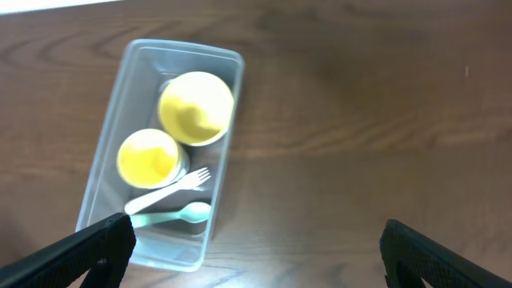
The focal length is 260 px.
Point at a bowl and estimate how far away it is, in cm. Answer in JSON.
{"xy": [196, 107], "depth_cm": 45.6}
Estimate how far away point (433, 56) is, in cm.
46.9
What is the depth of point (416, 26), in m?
0.48
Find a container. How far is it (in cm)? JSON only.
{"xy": [167, 245], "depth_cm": 44.0}
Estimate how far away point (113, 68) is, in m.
0.51
